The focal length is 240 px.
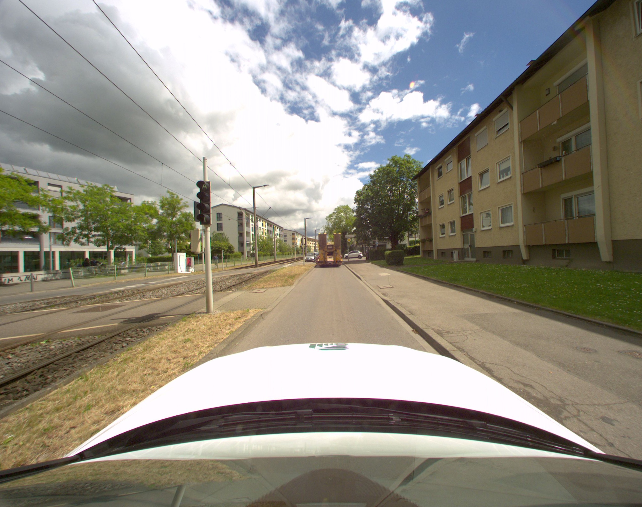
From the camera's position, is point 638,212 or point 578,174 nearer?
point 638,212

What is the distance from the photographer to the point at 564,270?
29.4ft

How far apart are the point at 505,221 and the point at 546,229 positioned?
3.55 m

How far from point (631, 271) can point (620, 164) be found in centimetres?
389

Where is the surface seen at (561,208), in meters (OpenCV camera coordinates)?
(11.73, -2.14, 11.93)

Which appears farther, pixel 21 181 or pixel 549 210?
pixel 21 181

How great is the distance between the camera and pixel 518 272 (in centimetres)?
939

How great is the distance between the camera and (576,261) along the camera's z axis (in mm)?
10264

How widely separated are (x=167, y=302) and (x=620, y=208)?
1619cm

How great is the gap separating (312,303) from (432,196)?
70.2 feet

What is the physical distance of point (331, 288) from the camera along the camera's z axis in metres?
10.1

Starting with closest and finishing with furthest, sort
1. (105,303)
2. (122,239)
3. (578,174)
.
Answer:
(105,303) → (578,174) → (122,239)

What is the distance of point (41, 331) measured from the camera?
511 cm

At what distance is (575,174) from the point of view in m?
9.99

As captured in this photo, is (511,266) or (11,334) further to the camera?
(511,266)

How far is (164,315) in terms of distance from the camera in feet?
20.1

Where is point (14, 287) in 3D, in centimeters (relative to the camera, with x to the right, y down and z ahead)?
(-1885, 209, 1456)

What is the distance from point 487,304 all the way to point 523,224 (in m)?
10.1

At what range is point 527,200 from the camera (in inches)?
502

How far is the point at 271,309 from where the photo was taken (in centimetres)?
646

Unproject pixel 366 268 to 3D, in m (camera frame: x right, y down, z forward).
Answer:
(3.39, 1.32, 19.71)

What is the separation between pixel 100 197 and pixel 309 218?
133ft

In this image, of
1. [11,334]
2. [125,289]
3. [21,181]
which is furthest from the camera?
[21,181]
